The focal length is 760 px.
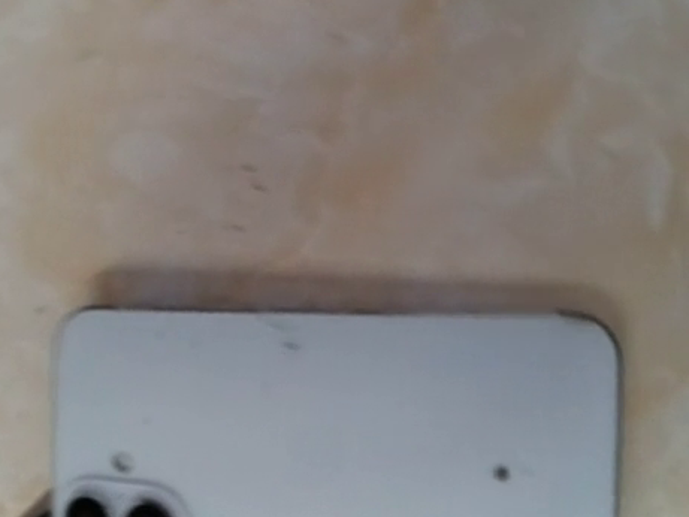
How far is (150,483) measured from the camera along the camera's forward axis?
0.625 ft

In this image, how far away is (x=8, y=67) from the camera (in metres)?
0.224

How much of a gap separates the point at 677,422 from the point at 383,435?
2.82 inches

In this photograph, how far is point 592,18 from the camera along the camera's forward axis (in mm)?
182

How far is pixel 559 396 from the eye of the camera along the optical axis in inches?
6.87

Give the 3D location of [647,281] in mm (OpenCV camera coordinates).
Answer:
(73, 6, 178)

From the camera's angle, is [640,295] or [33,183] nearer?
[640,295]

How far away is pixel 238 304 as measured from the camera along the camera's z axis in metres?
0.204

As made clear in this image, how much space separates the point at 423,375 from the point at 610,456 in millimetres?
48

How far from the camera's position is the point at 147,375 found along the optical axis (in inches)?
7.62

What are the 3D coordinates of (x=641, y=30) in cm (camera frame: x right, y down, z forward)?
(7.5, -5.6, 17.9)

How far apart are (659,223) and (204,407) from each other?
12.2 cm

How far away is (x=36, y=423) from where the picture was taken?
21.9 cm

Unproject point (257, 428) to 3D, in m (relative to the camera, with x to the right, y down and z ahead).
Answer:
(-0.021, 0.042, 0.187)

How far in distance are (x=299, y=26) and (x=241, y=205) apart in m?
0.051

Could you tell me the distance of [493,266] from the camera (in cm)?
18.8

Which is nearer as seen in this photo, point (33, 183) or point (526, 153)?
point (526, 153)

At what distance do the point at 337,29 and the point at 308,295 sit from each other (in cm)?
7.1

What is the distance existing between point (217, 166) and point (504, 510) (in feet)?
0.380

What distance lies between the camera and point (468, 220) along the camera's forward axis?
189 millimetres

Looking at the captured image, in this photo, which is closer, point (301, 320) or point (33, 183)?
point (301, 320)
